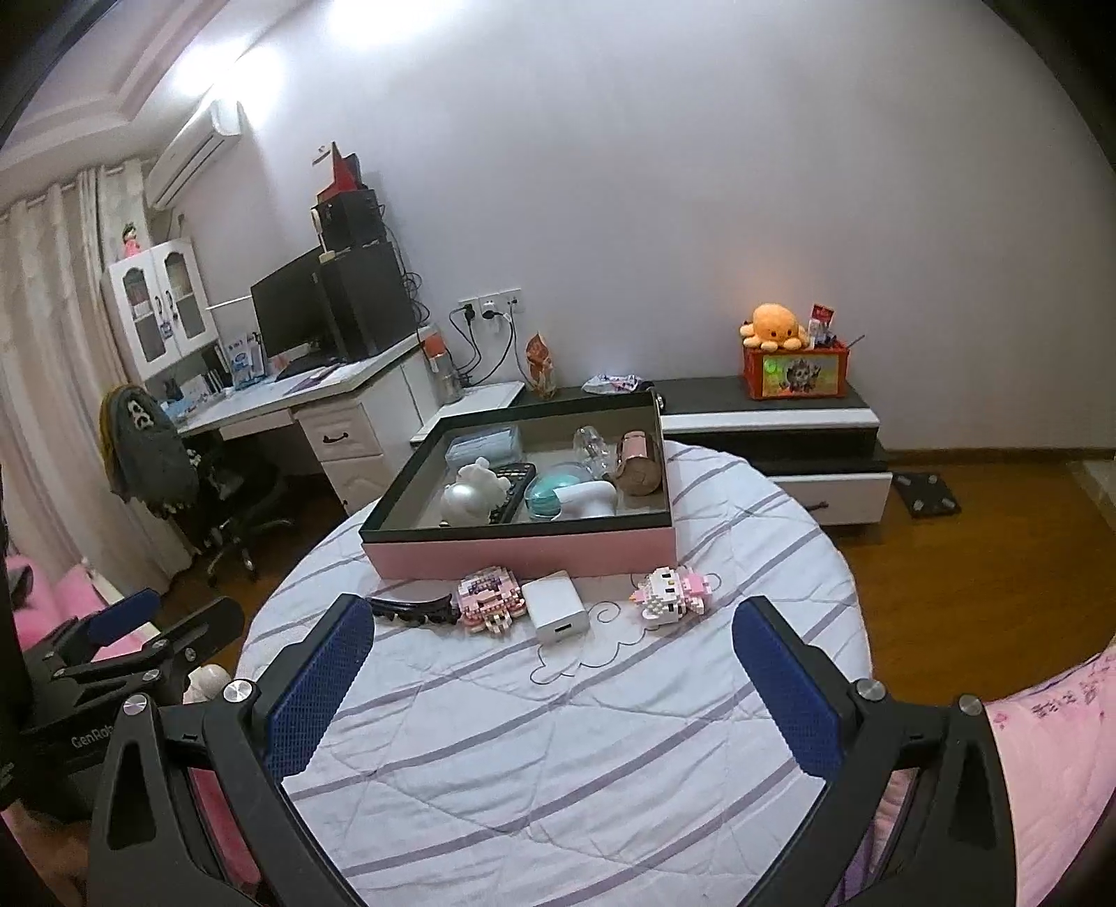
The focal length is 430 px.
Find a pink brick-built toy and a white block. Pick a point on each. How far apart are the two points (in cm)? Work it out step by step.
Pink brick-built toy: at (489, 596), depth ≈ 32.2 cm
White block: at (556, 609), depth ≈ 30.2 cm
Difference in the image plane ≈ 5.1 cm
Depth difference = 32.2 - 30.2 = 2.0 cm
Total distance = √(difference in the image plane² + depth difference²) = √(5.1² + 2.0²) = 5.5 cm
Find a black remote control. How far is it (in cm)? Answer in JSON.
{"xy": [517, 489], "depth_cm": 44.7}
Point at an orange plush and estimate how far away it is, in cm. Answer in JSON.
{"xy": [773, 326], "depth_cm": 106.2}
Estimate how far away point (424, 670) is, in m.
0.296
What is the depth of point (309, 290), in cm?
138.0
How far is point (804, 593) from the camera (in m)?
0.272
